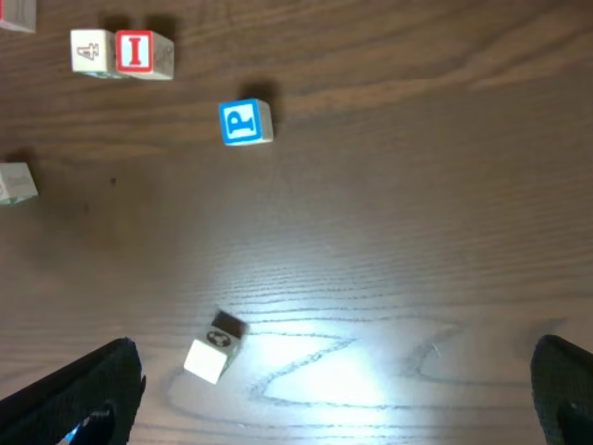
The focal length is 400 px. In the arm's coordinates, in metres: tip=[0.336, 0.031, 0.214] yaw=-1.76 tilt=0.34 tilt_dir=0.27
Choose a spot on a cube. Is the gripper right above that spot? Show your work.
Cube: pixel (3, 181)
Where the gripper would land: (376, 228)
Offset right in the image ≈ -0.311 m
Offset up in the image ≈ 0.037 m
Image right, in the arm's axes = (cos(yaw), sin(yaw)) = (cos(-1.76), sin(-1.76)) = (-0.188, -0.982)
Image up, in the arm's axes = (-sin(yaw), cos(yaw)) = (0.982, -0.188)
Move = offset right × image right + offset up × image up = -0.311 × (-0.188, -0.982) + 0.037 × (0.982, -0.188) = (0.095, 0.298) m
Target = tip + move = (0.336, 0.031) + (0.095, 0.298) = (0.431, 0.329) m
Length of the move = √(0.095² + 0.298²) = 0.313 m
Lined up (within 0.02 m)? 0.313 ≥ 0.02, so no
